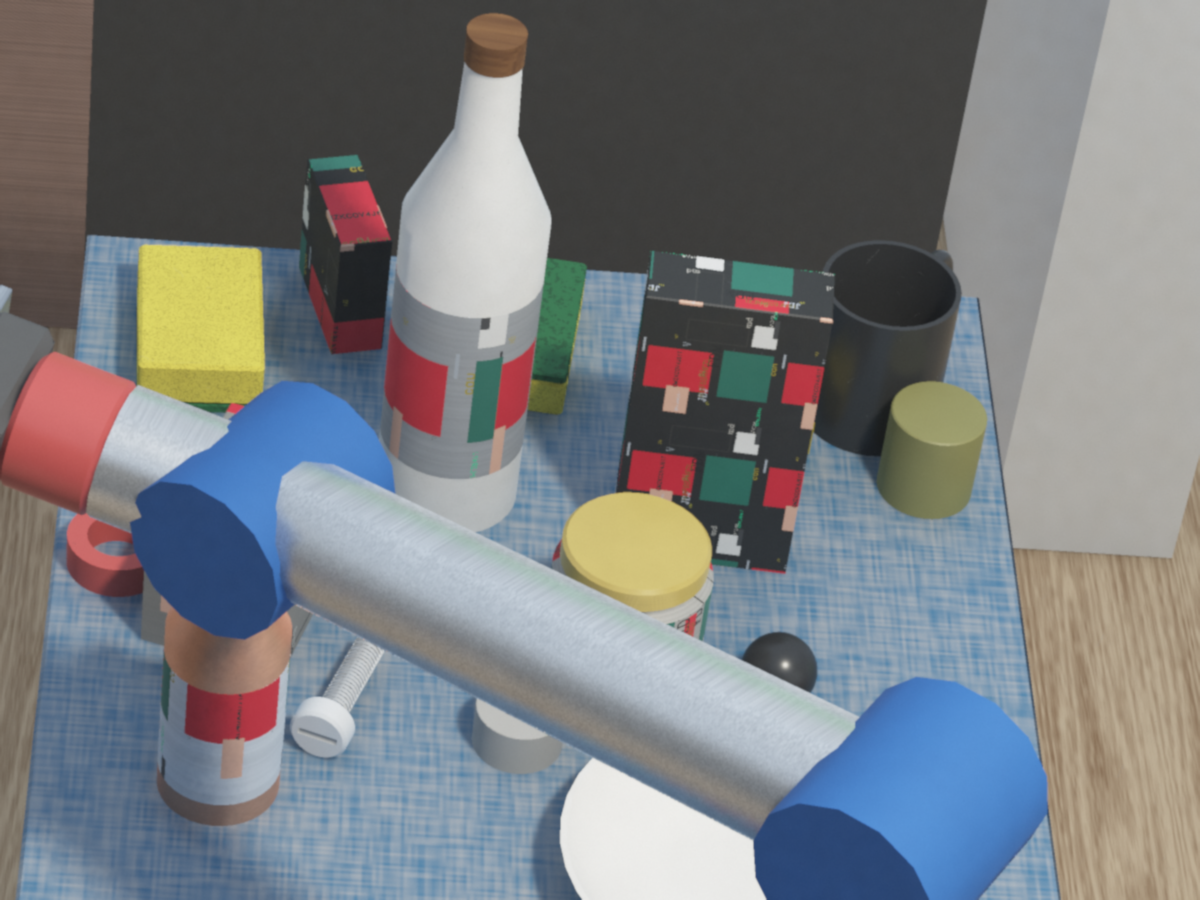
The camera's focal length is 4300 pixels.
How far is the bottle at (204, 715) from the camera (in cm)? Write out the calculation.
True size ~ 6.0 cm
Endpoints: (160, 713), (284, 721)
Apparent size = sqrt((284 - 160)**2 + (721 - 713)**2) = 124 px
Depth = focal length * true size / apparent size = 4300 * 6.0 / 124 = 208.1 cm
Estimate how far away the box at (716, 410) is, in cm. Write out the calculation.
True size ~ 9.5 cm
Endpoints: (629, 398), (812, 425)
Apparent size = sqrt((812 - 629)**2 + (425 - 398)**2) = 185 px
Depth = focal length * true size / apparent size = 4300 * 9.5 / 185 = 220.8 cm
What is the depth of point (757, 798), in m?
1.63
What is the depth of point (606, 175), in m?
2.65
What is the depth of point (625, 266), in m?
2.70
